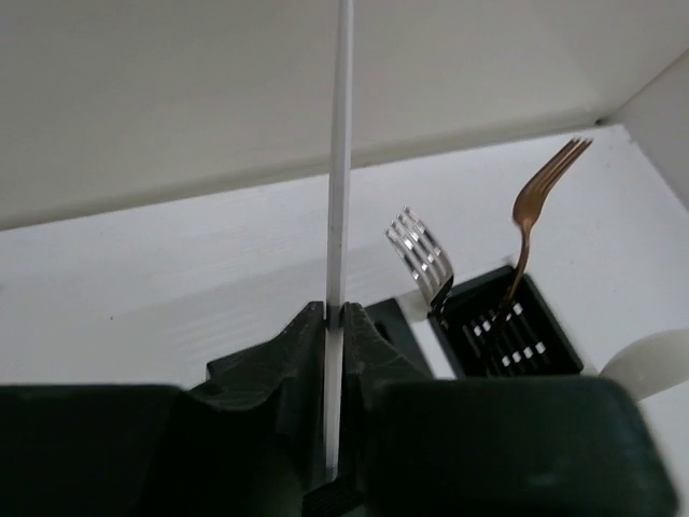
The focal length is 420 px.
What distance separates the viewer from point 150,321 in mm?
317

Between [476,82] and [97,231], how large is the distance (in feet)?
1.21

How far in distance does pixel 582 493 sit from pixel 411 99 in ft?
1.33

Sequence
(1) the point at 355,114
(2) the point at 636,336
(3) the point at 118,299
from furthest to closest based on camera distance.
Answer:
(2) the point at 636,336 > (1) the point at 355,114 > (3) the point at 118,299

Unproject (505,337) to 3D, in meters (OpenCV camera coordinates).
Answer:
(0.113, 0.052, 0.299)

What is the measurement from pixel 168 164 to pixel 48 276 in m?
0.12

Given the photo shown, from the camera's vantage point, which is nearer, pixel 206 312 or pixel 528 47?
pixel 206 312

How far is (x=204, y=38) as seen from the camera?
0.804ft

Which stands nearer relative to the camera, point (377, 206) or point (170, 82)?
point (170, 82)

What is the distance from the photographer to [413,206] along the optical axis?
444 mm

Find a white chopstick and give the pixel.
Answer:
[340,162]

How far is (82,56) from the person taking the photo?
0.738 feet

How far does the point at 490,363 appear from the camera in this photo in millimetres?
315

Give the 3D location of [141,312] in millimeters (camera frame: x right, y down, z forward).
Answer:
(-156, 37, 317)

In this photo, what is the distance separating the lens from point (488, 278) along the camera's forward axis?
0.26 m

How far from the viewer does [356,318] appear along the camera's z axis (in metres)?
0.12

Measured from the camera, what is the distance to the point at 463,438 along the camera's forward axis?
3.1 cm

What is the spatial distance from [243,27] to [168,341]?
8.75 inches
